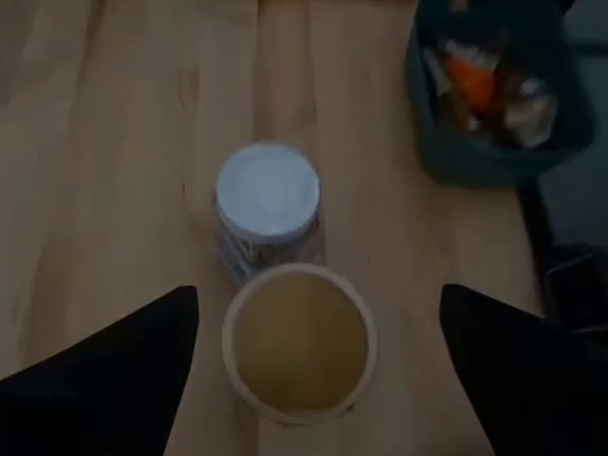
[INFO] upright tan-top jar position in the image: 298,341
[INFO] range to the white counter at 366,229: no white counter visible
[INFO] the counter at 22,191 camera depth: 276 millimeters
